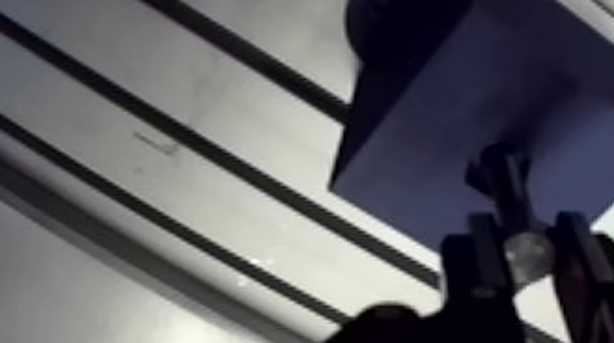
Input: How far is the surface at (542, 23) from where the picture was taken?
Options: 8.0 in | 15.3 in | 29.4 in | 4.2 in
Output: 8.0 in
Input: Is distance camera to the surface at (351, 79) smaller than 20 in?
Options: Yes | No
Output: Yes
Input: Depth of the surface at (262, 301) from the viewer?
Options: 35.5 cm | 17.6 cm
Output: 35.5 cm
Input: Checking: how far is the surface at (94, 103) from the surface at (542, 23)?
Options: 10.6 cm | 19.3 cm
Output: 19.3 cm
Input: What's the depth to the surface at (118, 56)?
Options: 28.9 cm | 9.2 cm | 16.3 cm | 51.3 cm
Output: 28.9 cm
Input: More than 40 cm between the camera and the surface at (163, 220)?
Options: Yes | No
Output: No
